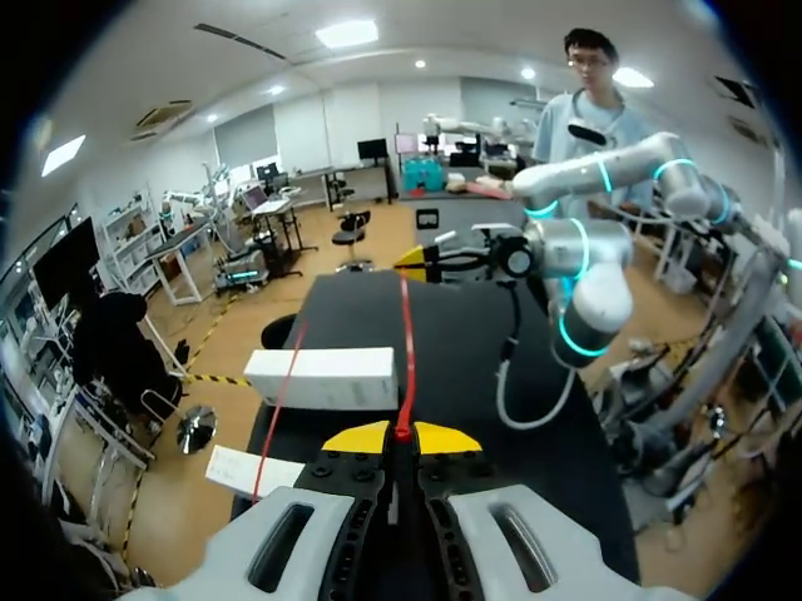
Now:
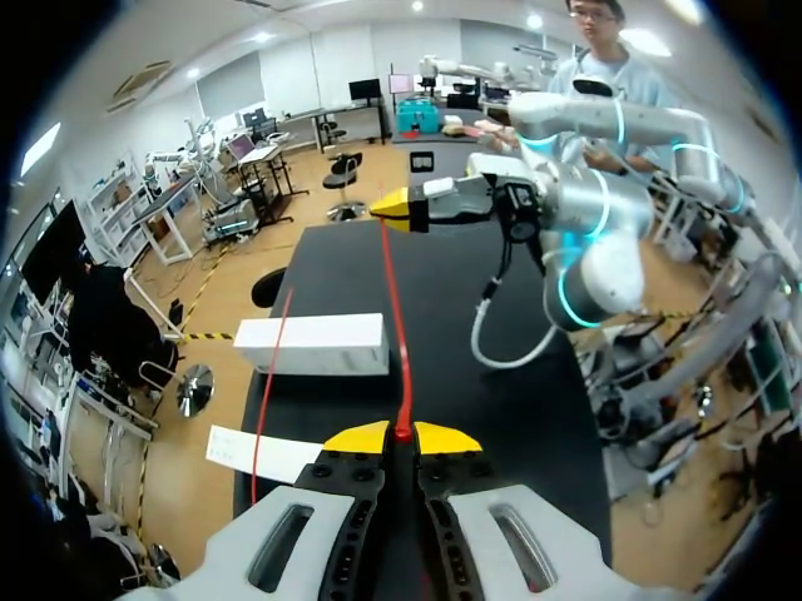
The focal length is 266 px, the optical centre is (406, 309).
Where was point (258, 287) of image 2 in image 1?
[268, 330]
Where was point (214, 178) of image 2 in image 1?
[228, 226]
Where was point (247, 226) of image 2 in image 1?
[257, 276]
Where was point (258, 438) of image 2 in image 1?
[263, 461]
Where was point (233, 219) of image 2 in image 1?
[244, 268]
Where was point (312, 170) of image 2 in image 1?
[321, 228]
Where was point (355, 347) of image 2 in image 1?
[366, 377]
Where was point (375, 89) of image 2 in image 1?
[382, 149]
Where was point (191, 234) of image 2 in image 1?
[201, 279]
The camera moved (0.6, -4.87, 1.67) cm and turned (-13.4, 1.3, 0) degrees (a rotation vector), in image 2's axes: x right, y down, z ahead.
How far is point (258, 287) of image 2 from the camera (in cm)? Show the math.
In image 1: (268, 330)
Lens distortion: too large to triangulate
Estimated depth ~ 86.1 cm
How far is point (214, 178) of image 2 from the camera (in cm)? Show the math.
In image 1: (228, 226)
Lens distortion: too large to triangulate
Estimated depth ~ 192.6 cm
